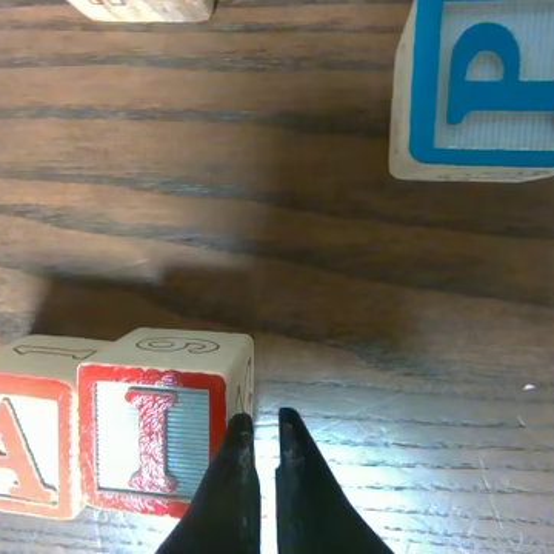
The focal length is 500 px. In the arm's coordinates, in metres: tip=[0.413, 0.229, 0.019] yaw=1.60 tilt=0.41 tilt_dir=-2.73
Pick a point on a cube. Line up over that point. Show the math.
Cube: at (8, 436)
Spot straight below the gripper: (269, 413)
Error right in the picture: about -0.048 m
Error up in the picture: about 0.002 m
Picture right, in the arm's axes = (cos(yaw), sin(yaw)) = (cos(1.60), sin(1.60)) = (-0.029, 1.000)
Picture up, in the arm's axes = (-sin(yaw), cos(yaw)) = (-1.000, -0.029)
Move = error right * picture right + error up * picture up = -0.048 * (-0.029, 1.000) + 0.002 * (-1.000, -0.029) = (-0.001, -0.048) m
New position = tip + move = (0.413, 0.229) + (-0.001, -0.048) = (0.412, 0.181) m
Length of the move = sqrt((-0.001)^2 + (-0.048)^2) = 0.048 m
Lined up already (within 0.02 m)? 0.048 >= 0.02, so no
